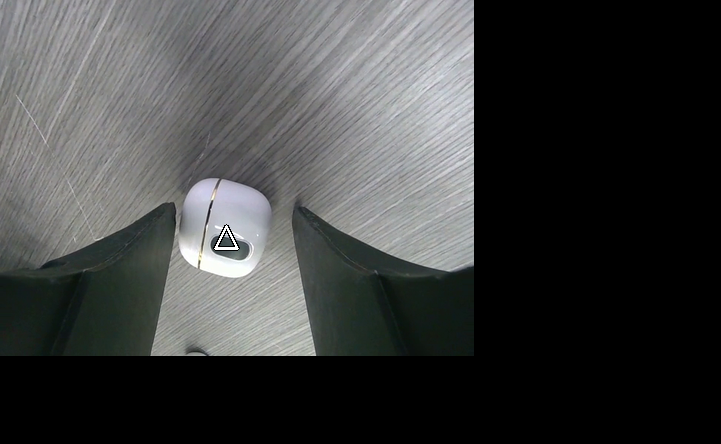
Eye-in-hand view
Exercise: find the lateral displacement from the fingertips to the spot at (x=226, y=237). 0.3 cm left.
